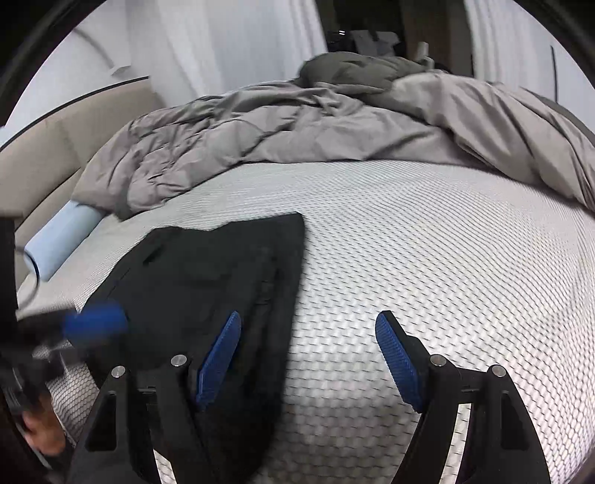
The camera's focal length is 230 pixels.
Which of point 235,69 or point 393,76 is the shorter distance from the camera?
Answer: Point 393,76.
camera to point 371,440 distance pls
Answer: 123 millimeters.
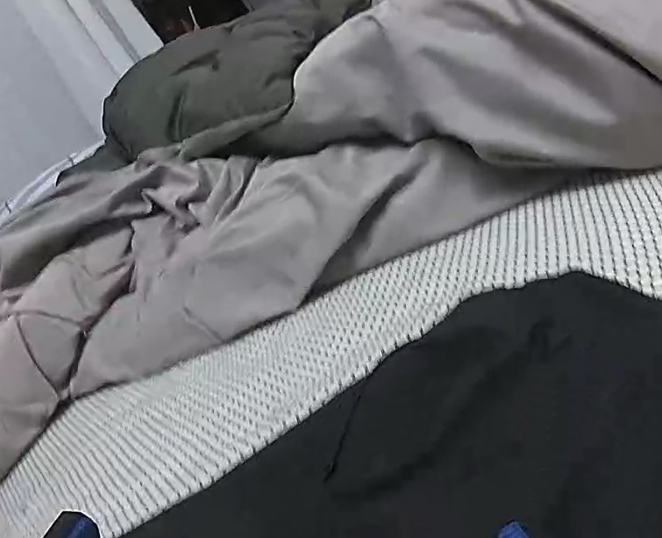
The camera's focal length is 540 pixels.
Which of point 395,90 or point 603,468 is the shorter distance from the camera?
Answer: Point 603,468.
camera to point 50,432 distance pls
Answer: 602 millimeters.
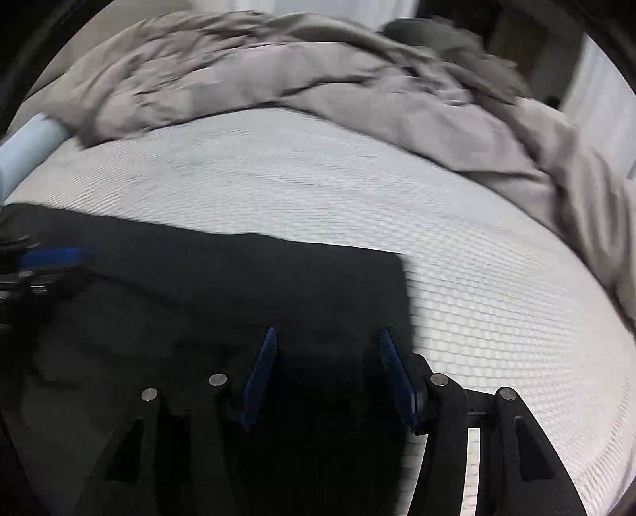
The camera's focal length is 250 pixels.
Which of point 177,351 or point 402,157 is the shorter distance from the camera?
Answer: Point 177,351.
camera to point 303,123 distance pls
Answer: 370 millimeters.
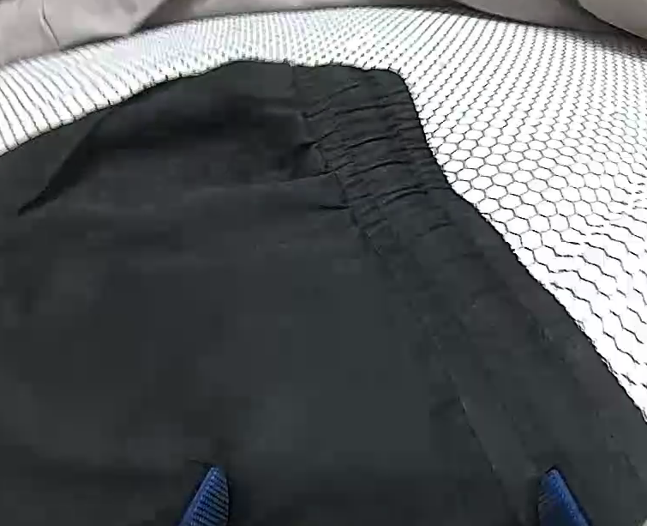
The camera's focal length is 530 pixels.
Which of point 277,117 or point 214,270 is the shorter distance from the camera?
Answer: Point 214,270.
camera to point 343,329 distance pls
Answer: 166 millimeters.
